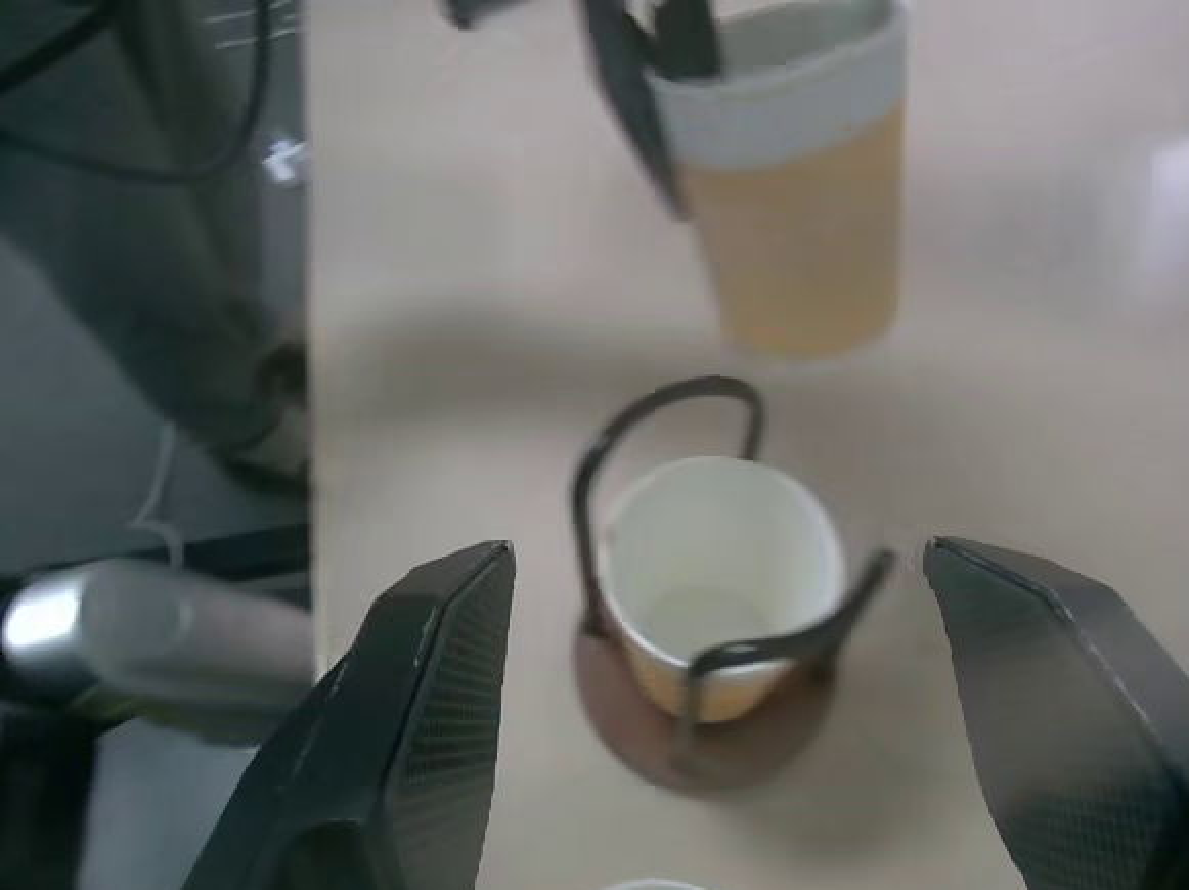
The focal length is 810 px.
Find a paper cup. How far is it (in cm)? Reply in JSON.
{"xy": [762, 543], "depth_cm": 28.6}
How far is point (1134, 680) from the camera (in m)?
0.066
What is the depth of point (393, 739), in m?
0.063
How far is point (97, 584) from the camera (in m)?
0.396
